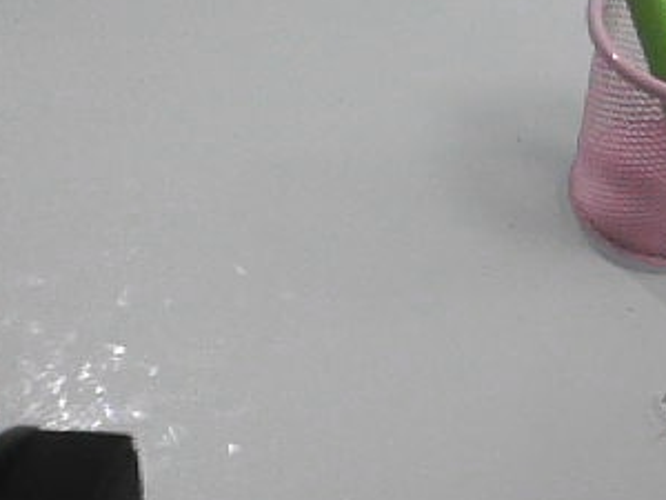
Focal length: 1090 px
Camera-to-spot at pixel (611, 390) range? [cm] 40.5 centimeters.
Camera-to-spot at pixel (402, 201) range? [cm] 46.8 centimeters.
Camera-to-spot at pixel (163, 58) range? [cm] 53.0 centimeters.
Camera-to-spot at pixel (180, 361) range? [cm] 42.6 centimeters.
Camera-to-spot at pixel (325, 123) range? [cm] 49.9 centimeters.
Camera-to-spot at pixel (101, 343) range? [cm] 43.3 centimeters.
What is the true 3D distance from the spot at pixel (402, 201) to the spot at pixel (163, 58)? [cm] Roughly 14.2 centimeters in a straight line.
